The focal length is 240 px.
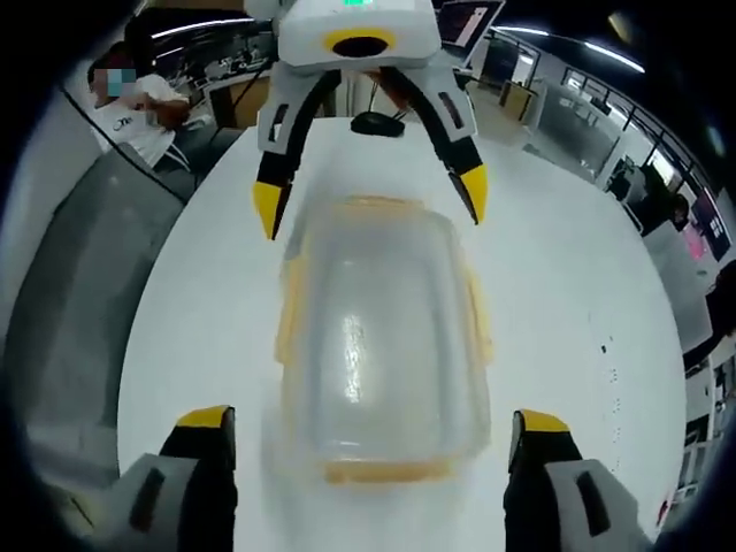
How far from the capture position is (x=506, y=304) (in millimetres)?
222

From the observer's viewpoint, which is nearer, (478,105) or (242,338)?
(242,338)

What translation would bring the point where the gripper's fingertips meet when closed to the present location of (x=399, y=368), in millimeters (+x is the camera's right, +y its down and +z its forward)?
(13, 5, 60)

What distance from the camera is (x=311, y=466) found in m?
0.14

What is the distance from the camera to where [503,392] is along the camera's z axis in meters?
0.18

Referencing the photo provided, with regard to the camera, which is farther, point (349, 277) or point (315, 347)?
point (349, 277)

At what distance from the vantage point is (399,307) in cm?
21.3

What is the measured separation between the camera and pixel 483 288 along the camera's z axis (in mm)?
230

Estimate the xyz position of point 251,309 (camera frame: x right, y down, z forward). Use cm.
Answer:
(-10.9, 1.5, 20.4)

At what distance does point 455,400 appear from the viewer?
0.18 metres

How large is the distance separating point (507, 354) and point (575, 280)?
18.5 cm

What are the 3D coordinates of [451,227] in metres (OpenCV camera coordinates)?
(0.097, -0.078, 0.269)

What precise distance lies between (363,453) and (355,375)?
0.208ft

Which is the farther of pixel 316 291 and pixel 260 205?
pixel 316 291

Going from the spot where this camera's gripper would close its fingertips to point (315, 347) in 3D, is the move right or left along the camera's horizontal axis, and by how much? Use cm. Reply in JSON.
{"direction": "left", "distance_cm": 5.5}

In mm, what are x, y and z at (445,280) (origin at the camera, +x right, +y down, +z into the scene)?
(75, -13, 231)

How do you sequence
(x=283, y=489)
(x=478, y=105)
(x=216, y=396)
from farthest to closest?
(x=478, y=105) > (x=216, y=396) > (x=283, y=489)

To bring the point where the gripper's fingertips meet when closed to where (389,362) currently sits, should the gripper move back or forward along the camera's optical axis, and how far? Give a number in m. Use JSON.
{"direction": "forward", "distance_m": 0.062}

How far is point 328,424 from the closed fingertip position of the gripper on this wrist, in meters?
0.07

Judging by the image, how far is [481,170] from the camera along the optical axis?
0.458ft

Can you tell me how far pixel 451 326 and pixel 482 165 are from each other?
0.14 m

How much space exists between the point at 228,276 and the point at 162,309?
0.09 m

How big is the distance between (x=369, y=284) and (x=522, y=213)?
27.2cm

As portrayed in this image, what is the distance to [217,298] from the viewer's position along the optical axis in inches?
8.14

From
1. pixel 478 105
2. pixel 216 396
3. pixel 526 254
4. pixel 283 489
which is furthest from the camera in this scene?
pixel 478 105

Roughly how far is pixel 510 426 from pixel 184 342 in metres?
0.31

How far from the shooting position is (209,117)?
0.72 m
